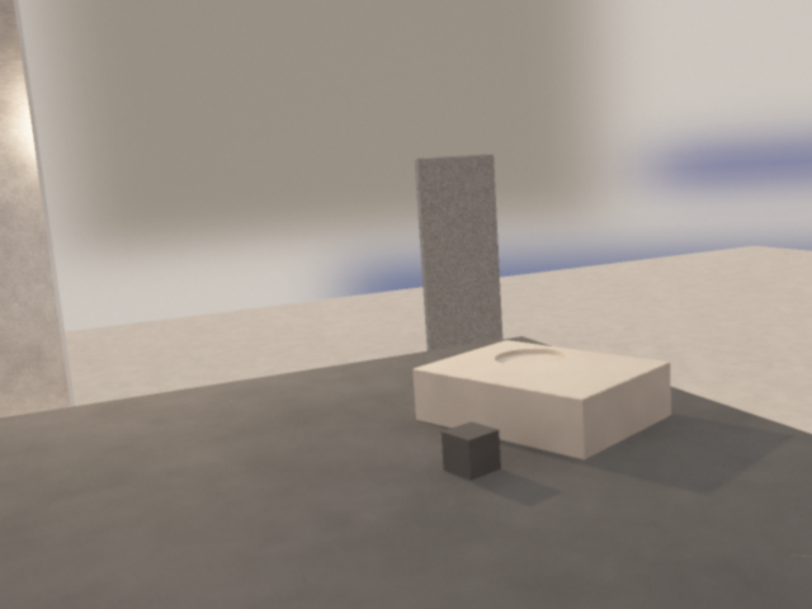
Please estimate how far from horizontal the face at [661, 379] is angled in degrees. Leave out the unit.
90
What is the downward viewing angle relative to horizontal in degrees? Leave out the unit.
10
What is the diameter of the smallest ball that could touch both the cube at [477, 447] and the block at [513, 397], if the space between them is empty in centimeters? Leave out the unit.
3.3
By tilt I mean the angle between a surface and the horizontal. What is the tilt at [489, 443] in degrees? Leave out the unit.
90
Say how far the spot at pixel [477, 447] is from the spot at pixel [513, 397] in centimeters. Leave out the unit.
5.5
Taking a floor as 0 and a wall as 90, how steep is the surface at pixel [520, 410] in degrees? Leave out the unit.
90
